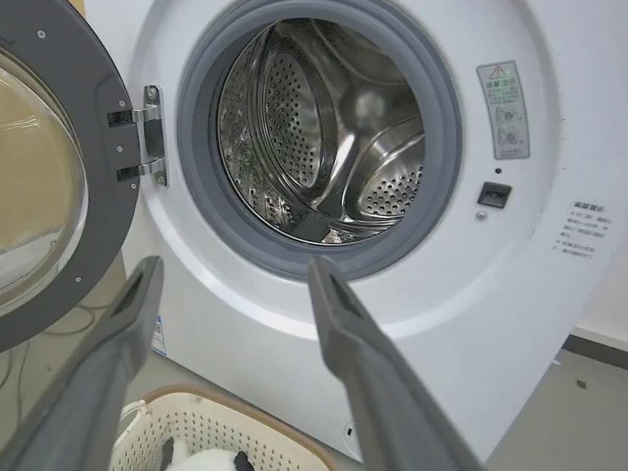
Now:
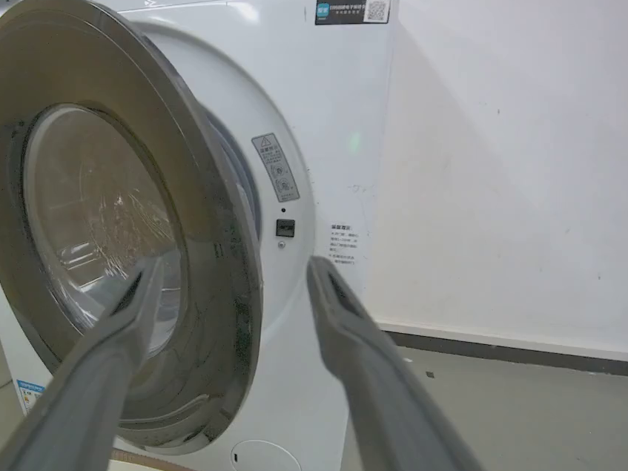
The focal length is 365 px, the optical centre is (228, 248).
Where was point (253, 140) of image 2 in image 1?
[480, 69]
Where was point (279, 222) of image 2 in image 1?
[487, 185]
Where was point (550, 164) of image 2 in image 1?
out of view
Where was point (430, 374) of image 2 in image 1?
[581, 384]
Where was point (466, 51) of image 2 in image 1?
out of view
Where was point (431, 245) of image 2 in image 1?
out of view
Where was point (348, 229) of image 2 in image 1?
[600, 211]
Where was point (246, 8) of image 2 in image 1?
out of view
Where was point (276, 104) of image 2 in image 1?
[539, 18]
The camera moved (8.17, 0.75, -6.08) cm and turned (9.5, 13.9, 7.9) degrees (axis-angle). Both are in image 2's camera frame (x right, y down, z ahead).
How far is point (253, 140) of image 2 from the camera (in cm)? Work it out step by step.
Match in image 1: (480, 69)
Lens distortion: too large to triangulate
Depth by eye ≈ 41.5 cm
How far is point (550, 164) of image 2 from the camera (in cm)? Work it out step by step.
Match in image 1: out of view, so can't triangulate
Depth by eye ≈ 74.0 cm
